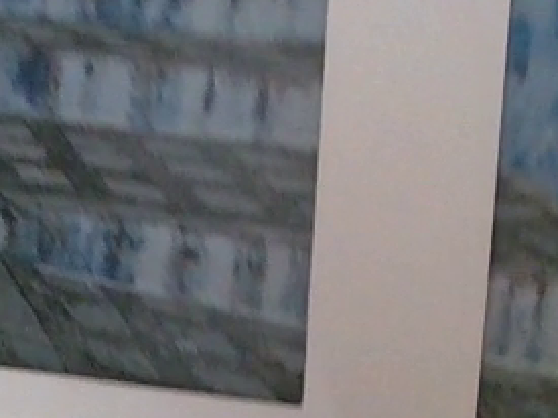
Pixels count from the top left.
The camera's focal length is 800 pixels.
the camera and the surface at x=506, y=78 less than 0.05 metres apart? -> No.
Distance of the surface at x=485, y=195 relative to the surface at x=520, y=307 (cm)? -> 1.6 centimetres.
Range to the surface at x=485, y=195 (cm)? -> 11.4 centimetres.
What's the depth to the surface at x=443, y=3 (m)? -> 0.117 metres.
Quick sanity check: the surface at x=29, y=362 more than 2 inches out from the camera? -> Yes.
